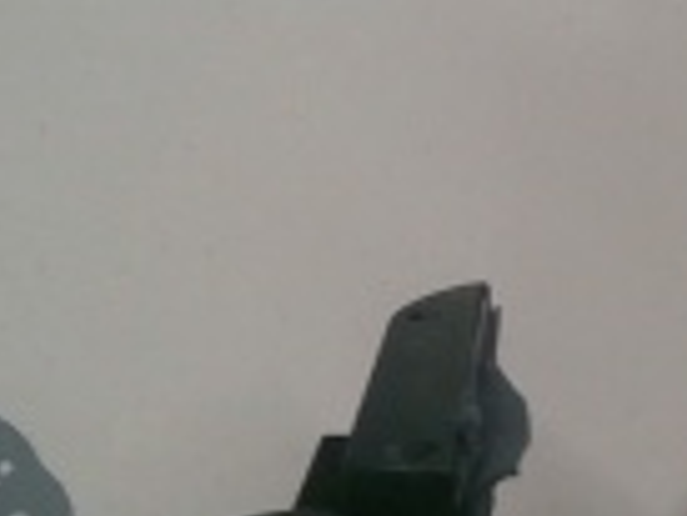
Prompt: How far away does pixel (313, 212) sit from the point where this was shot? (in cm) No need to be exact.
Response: 17 cm from the camera.

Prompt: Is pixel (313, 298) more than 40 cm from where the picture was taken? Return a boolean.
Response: false

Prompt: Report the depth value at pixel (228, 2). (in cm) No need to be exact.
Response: 20 cm from the camera.

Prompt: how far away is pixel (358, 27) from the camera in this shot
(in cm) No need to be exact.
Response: It's 19 cm away.

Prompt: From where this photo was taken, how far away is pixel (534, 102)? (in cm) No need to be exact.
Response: Maybe 17 cm.

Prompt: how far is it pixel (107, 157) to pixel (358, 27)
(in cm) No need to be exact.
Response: Estimated: 5 cm.

